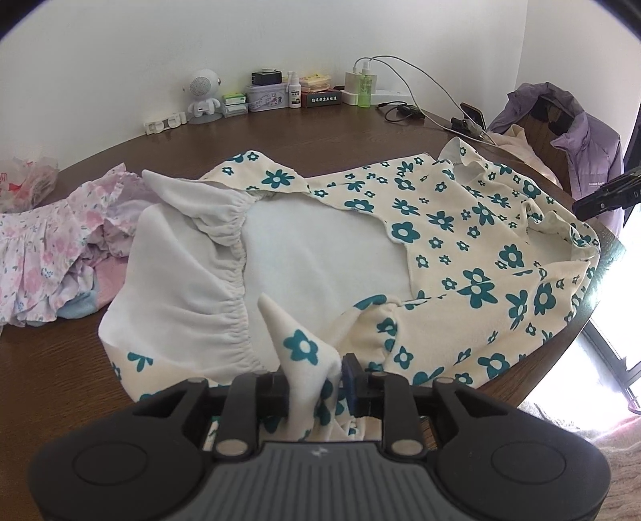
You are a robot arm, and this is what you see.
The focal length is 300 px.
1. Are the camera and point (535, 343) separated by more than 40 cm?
no
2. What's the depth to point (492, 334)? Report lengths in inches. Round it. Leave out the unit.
7
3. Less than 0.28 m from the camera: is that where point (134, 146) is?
no
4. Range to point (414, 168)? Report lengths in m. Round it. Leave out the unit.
0.37
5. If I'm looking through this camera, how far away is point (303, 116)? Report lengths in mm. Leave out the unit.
566
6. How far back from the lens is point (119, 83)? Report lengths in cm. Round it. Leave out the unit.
44
